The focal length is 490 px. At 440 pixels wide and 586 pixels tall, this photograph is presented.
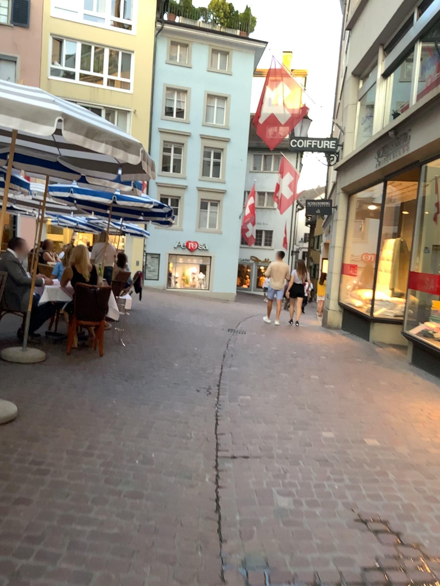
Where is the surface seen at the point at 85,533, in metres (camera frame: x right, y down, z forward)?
(-0.63, 1.17, 2.31)

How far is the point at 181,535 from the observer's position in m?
2.39

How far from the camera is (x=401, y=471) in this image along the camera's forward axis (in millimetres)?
3271

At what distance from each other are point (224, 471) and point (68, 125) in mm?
2311

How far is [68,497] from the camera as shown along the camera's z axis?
262cm

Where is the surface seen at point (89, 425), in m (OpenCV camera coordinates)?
(-0.96, 1.03, 3.62)

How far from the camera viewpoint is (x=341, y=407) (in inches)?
179

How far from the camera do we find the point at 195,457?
3330 millimetres

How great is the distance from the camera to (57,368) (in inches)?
196

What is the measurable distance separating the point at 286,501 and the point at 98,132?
238 centimetres

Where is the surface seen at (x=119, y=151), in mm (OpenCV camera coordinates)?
(-600, -815, 2943)

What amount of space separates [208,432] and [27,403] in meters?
1.47

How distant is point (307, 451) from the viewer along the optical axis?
355 cm

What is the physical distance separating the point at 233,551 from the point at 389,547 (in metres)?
0.77

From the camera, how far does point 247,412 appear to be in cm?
435

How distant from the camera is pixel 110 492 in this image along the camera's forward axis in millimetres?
2715
